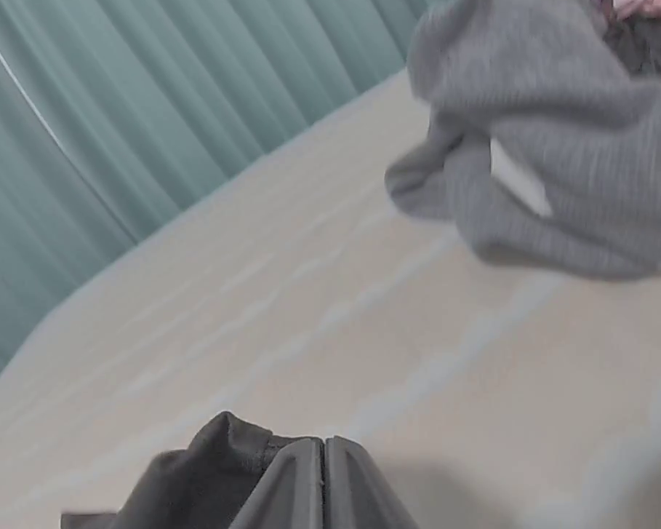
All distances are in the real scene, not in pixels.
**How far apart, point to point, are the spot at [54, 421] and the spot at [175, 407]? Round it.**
9 in

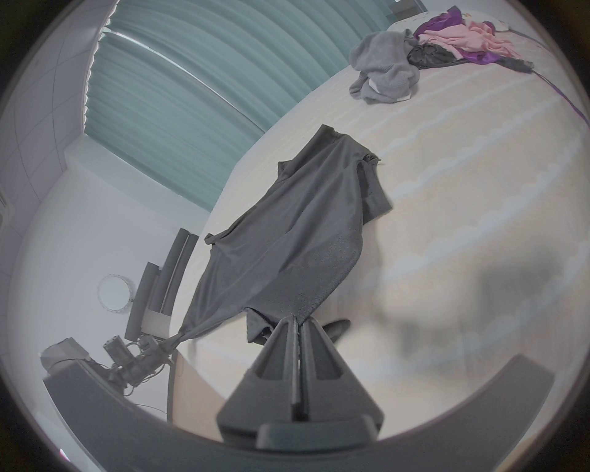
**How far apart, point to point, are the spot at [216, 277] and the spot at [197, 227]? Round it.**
91 in

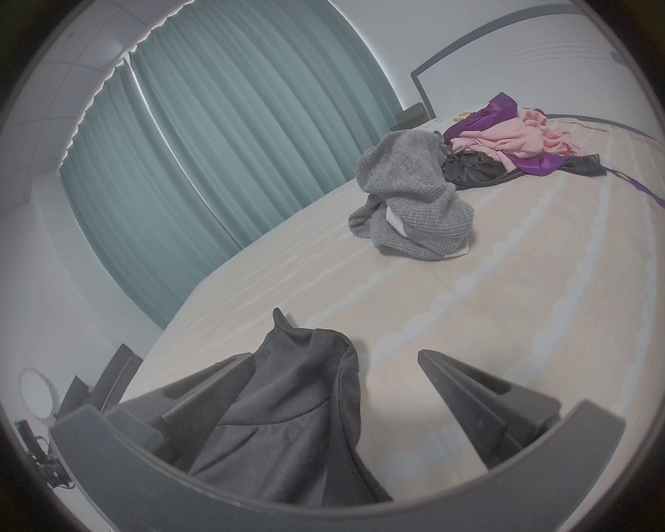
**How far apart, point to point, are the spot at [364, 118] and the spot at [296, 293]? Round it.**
59 in

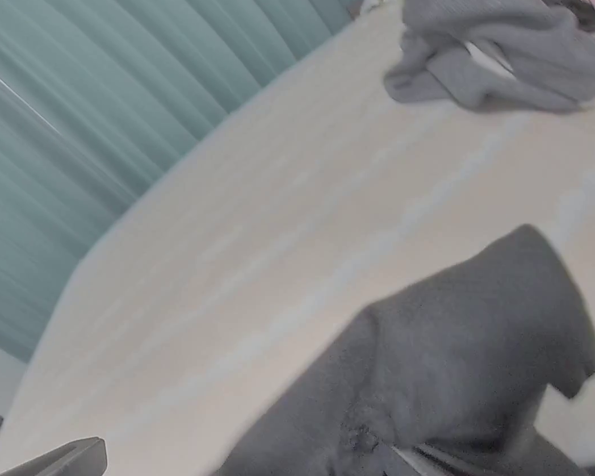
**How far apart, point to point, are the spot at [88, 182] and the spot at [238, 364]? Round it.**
56 in

